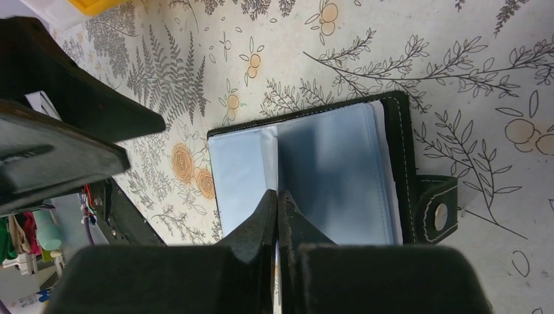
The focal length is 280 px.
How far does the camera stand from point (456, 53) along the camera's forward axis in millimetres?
119

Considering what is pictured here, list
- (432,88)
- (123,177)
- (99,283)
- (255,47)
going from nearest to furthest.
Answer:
(99,283) → (432,88) → (255,47) → (123,177)

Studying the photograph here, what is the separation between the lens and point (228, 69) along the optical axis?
0.697 ft

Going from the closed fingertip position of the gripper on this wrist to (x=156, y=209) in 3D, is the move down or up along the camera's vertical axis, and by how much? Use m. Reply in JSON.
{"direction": "down", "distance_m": 0.040}

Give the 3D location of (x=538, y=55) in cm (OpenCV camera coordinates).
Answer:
(9.5, -3.9, 10.3)

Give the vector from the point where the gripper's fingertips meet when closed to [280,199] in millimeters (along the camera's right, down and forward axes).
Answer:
(1, -1, -26)

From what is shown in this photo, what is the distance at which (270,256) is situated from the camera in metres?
0.06

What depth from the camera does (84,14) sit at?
0.29 metres

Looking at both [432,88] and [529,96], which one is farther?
[432,88]

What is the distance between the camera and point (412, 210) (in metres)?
0.13

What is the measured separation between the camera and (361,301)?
30 mm

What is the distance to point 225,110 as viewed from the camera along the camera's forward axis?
0.22 meters

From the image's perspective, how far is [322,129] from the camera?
15.3cm

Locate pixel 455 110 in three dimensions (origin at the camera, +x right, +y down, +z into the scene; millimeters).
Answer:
(77, -22, 122)

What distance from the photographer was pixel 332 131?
149mm

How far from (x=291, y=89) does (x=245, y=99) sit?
0.138 ft

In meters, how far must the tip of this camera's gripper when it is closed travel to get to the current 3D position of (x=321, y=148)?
0.03

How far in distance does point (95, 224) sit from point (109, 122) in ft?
1.21

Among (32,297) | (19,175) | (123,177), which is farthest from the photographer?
(32,297)

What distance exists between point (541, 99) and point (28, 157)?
0.23m

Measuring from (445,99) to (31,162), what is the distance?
0.21 metres

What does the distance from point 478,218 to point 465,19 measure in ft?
0.28

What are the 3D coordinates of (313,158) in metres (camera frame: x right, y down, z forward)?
(0.019, -0.001, 0.159)

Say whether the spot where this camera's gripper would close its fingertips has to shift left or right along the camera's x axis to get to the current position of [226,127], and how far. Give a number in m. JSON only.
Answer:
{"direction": "left", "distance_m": 0.042}

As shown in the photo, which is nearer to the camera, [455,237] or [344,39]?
[455,237]

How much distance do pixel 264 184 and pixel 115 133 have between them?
12.9 centimetres
